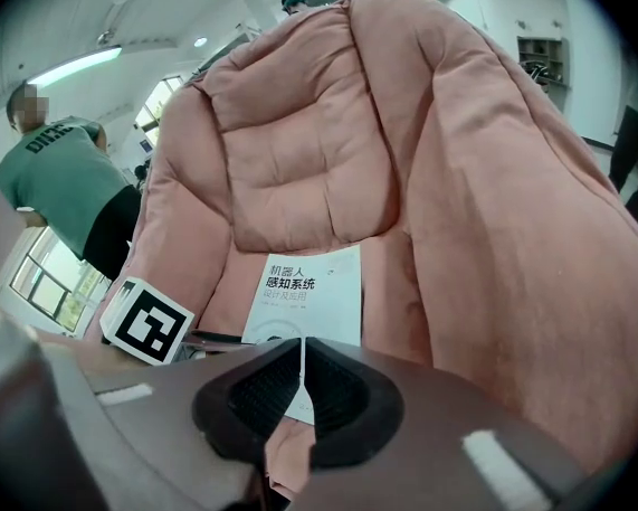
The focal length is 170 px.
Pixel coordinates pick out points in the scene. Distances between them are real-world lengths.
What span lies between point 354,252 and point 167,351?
28.5cm

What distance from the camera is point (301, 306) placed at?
0.858 ft

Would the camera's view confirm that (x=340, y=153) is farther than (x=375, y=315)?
Yes

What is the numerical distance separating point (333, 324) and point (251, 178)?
1.064ft

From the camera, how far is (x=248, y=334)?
0.243 m

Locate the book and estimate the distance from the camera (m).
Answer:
(311, 290), 0.275 m

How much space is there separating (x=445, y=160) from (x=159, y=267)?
40.2 centimetres

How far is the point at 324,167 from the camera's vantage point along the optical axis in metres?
0.292

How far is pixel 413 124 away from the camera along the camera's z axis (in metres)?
0.175

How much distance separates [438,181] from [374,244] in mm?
149

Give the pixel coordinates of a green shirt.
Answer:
(68, 167)

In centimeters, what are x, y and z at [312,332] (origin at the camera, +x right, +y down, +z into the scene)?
(-0.9, 11.1, 23.0)

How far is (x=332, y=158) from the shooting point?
27.5 cm

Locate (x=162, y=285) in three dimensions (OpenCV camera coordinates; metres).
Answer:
(-0.257, 0.050, 0.211)

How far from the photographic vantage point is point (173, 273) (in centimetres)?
23.2

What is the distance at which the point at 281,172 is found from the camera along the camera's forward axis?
0.316 meters

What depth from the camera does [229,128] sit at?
29.9cm

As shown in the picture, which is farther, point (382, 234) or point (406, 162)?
point (382, 234)
